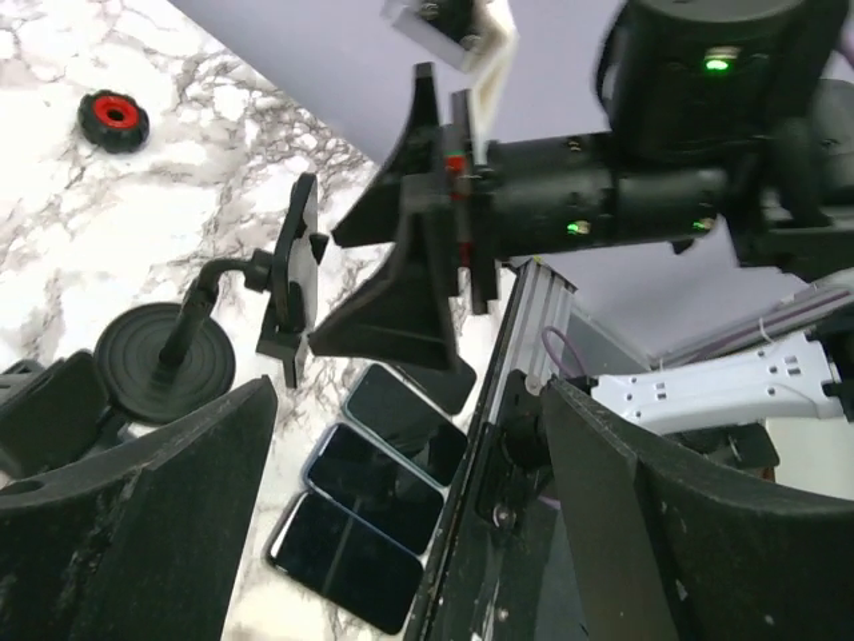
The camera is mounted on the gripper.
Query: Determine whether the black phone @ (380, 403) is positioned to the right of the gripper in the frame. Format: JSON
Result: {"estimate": false}
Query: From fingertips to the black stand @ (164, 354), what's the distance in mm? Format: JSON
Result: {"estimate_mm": 353}
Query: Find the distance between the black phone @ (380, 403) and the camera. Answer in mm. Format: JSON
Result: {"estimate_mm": 551}
